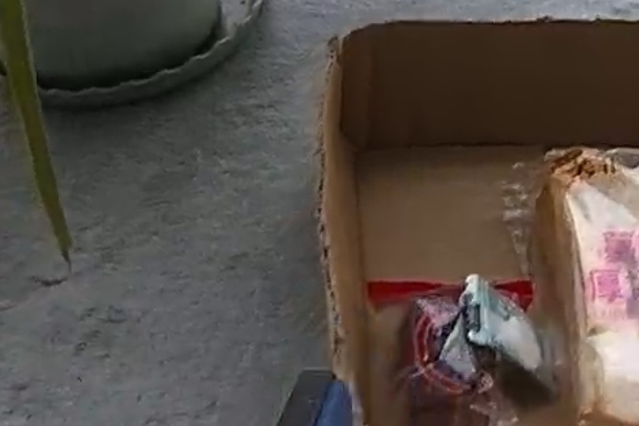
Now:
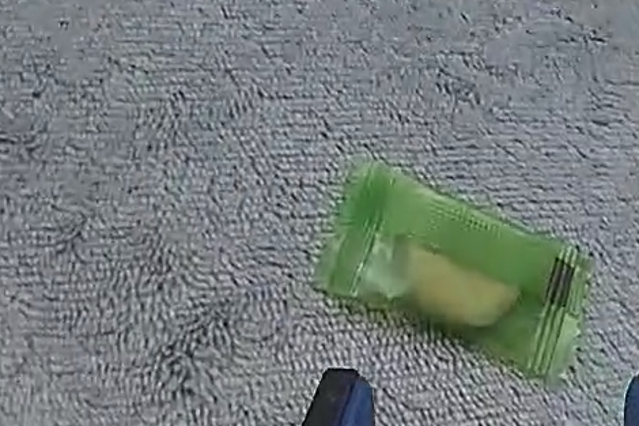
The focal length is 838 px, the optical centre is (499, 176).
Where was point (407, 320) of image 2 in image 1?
out of view
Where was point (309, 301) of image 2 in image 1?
out of view
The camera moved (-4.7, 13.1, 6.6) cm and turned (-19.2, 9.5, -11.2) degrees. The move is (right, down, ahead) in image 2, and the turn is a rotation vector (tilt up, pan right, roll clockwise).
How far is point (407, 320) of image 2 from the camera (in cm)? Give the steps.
In image 1: out of view, so can't triangulate
Estimated depth ~ 13.8 cm
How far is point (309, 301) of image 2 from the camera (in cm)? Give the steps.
In image 1: out of view, so can't triangulate
Estimated depth ~ 13.3 cm
